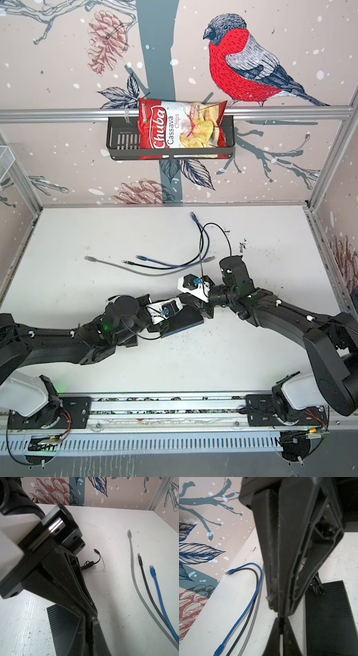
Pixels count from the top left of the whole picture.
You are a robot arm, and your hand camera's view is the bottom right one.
Q1. Ignoring left-right and up-down, how far ahead of the fingers along the gripper's pointing direction is the switch at (328,616)? Measure in m.
A1. About 0.038 m

Q2. Quick one: is the switch at (328,616) leftward of the tool tip? True or false?
A2. False

